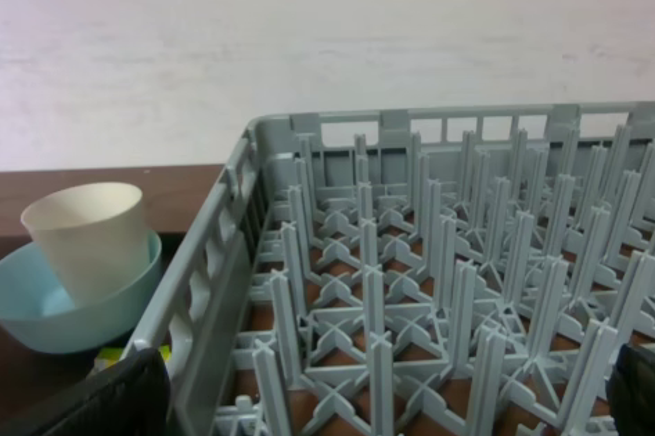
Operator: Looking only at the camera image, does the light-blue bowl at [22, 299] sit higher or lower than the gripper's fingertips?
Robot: higher
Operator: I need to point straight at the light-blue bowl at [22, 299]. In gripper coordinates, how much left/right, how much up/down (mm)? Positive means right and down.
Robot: -268, 119
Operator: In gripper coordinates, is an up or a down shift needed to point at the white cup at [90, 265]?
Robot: down
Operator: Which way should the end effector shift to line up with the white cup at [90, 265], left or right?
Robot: left
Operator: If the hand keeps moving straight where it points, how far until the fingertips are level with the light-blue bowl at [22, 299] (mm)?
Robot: 203
